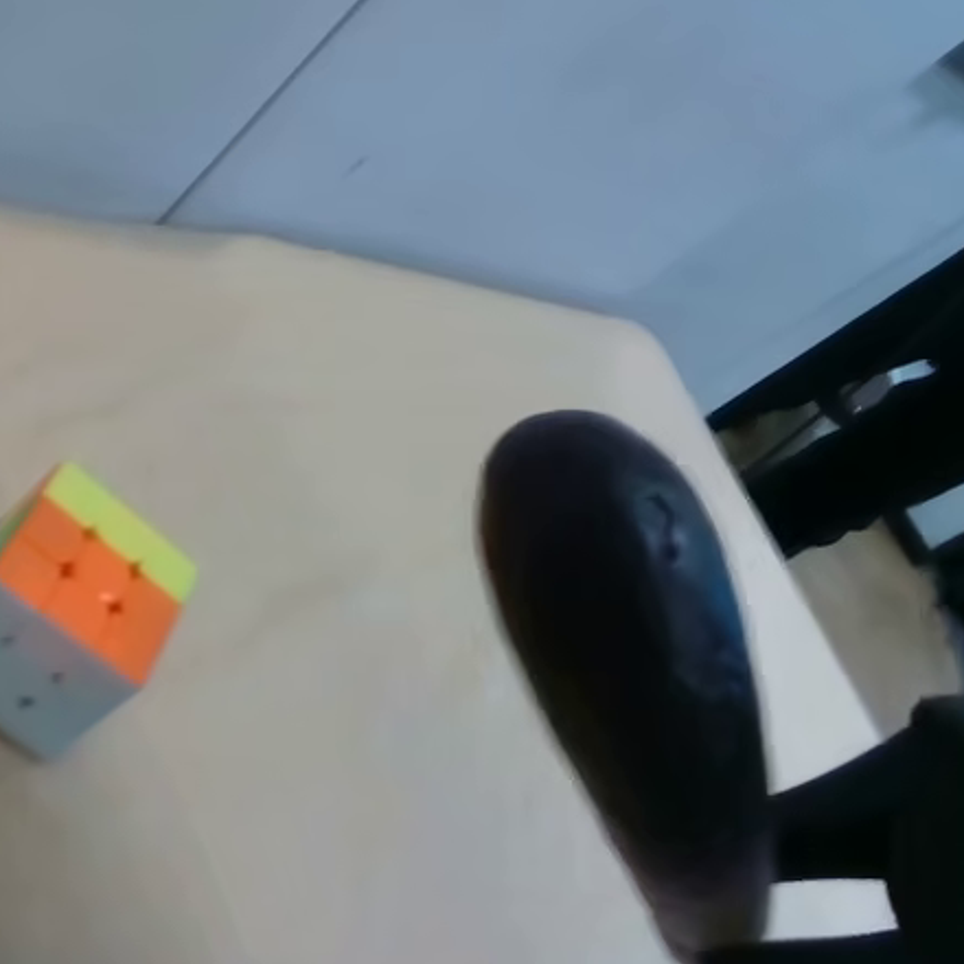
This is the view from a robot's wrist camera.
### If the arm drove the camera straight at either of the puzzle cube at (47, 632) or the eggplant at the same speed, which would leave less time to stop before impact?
the eggplant

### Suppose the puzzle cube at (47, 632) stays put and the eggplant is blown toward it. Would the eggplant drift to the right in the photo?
no

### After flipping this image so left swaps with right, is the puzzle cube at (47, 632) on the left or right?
right

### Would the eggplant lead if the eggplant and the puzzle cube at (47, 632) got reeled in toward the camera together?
yes

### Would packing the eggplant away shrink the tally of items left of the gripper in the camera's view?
no

